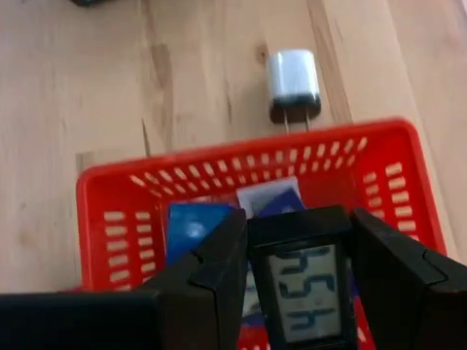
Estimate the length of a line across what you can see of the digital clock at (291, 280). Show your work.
Actual size ≈ 2.9 cm
Edge pixels: (255, 282), (349, 277)
Apparent size = √((349 - 255)² + (282 - 277)²) = 94 px
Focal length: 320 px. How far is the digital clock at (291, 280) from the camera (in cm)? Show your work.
Distance from the camera = focal length · actual size / apparent size = 320 · 2.9 / 94 = 9.9 cm
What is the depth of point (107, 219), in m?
0.14
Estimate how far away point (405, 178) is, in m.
0.15
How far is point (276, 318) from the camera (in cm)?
10.1
